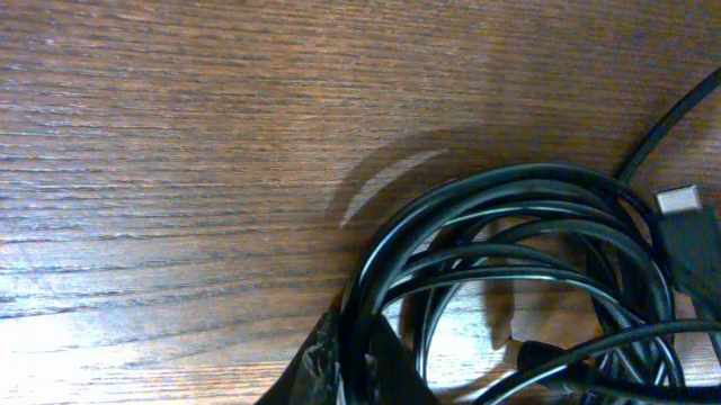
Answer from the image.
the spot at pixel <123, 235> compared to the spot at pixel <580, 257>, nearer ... The spot at pixel <123, 235>
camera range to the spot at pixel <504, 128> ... 9.2 centimeters
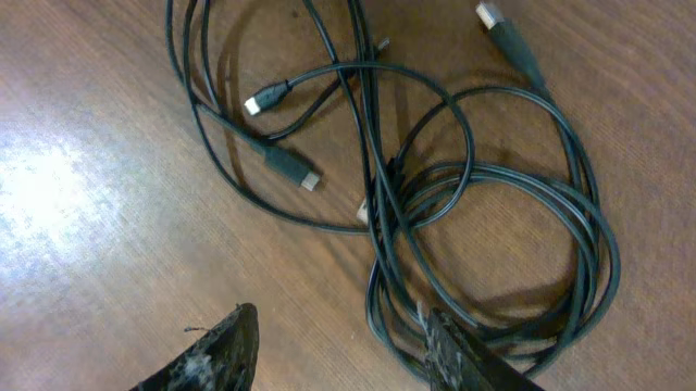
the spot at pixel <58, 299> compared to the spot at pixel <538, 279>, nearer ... The spot at pixel <538, 279>
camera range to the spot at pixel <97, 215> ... 20.2 centimeters
